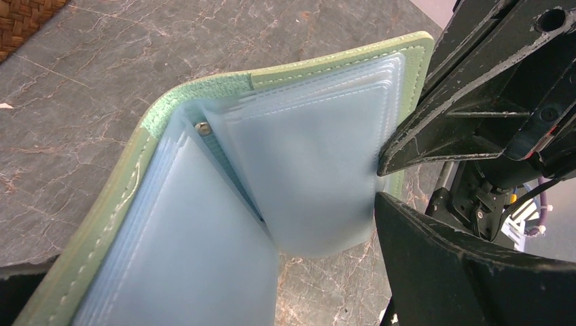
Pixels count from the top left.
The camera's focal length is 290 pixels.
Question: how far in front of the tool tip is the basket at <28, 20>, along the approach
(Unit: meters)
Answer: Approximately 0.152 m.

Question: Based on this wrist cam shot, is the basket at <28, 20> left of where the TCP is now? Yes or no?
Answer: yes

